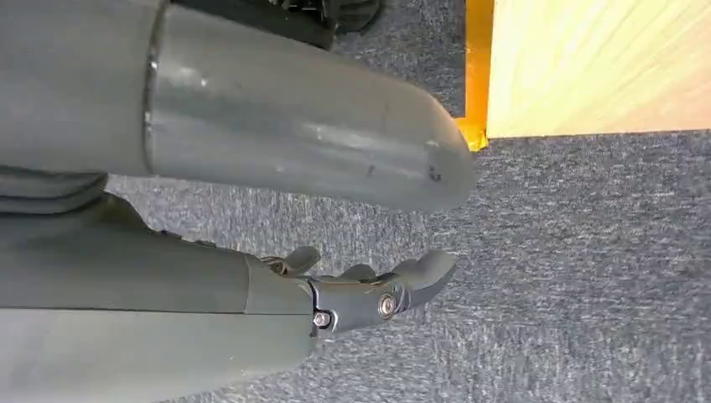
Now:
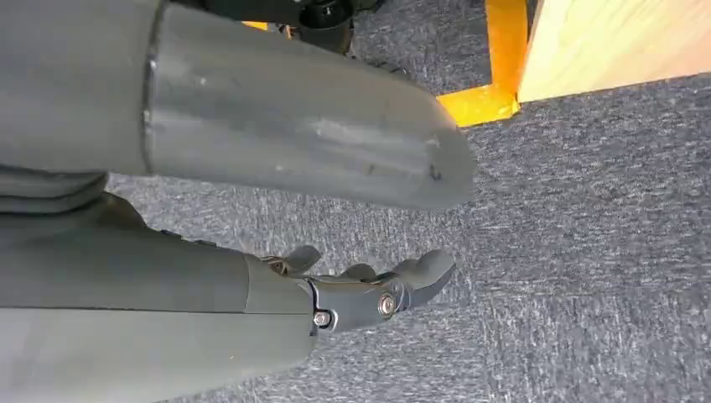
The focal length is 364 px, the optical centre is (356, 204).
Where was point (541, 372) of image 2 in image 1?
[483, 393]
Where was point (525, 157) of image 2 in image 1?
[488, 190]
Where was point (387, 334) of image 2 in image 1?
[345, 344]
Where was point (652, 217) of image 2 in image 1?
[596, 259]
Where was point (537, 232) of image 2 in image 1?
[492, 261]
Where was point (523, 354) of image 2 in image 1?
[469, 375]
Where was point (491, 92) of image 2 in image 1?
[463, 125]
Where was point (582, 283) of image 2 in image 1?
[528, 313]
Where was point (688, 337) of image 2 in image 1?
[617, 372]
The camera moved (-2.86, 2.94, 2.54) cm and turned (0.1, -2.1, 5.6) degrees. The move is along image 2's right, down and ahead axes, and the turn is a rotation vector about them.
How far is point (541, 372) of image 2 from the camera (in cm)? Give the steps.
In image 1: (483, 393)
Lens distortion: small
Corrected for the turn = (483, 393) rotated by (-0.1, 2.1, -5.6) degrees = (517, 382)
Parallax in x = 517 − 541 = -24 px
Pixels from centre = 517 − 356 = 161 px
Depth = (focal length × move right − pixels from centre × move ahead) ÷ parallax = (364 × (-2.86) − 161 × 2.54) ÷ (-24) = (-1041.04 − 408.94) ÷ (-24) = -1449.98 ÷ (-24) = 60.4 cm
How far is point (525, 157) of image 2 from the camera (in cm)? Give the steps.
In image 1: (488, 190)
Lens distortion: small
Corrected for the turn = (488, 190) rotated by (-0.1, 2.1, -5.6) degrees = (501, 177)
Parallax in x = 501 − 525 = -24 px
Pixels from centre = 501 − 356 = 145 px
Depth = (focal length × move right − pixels from centre × move ahead) ÷ parallax = (364 × (-2.86) − 145 × 2.54) ÷ (-24) = (-1041.04 − 368.3) ÷ (-24) = -1409.34 ÷ (-24) = 58.7 cm
